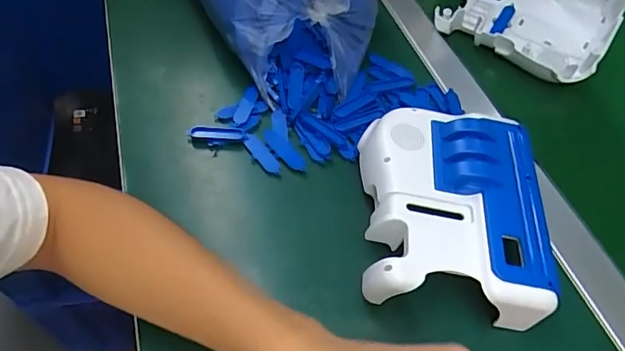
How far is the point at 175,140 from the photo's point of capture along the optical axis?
19.43 inches

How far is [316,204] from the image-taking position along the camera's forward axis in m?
0.43

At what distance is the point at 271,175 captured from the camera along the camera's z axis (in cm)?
45.9

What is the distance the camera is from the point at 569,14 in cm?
56.8

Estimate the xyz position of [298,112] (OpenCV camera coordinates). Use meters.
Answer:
(-0.014, -0.064, 0.494)

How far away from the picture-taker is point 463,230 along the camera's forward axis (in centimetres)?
37.2

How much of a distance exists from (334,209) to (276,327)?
17.2cm

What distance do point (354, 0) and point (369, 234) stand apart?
0.26 metres

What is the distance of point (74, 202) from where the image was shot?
331 mm

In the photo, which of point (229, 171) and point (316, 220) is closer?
point (316, 220)

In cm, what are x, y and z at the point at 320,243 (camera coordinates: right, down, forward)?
(0.7, 5.7, 40.8)

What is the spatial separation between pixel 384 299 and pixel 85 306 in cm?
68.0

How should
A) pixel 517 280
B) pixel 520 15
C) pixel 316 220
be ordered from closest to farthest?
pixel 517 280
pixel 316 220
pixel 520 15

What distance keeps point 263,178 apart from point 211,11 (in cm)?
20.3

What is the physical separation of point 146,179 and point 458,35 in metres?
0.40

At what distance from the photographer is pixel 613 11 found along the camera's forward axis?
21.46 inches

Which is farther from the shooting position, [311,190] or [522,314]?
[311,190]

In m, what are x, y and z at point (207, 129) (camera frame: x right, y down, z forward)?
(-0.105, -0.045, 0.479)

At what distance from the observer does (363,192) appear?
43.2 centimetres

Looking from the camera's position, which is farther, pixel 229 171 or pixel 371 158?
pixel 229 171

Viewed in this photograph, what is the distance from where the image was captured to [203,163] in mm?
470

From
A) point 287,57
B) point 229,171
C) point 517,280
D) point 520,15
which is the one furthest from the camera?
point 520,15

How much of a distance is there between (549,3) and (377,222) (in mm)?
392
